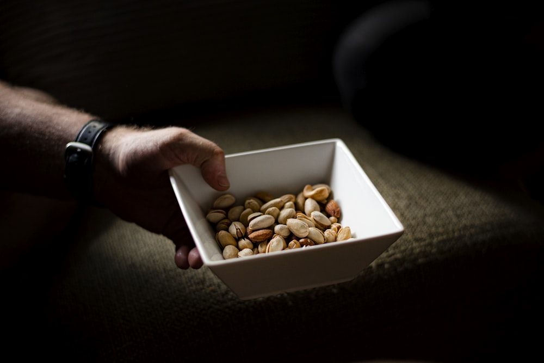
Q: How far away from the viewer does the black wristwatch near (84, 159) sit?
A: 40.6 cm.
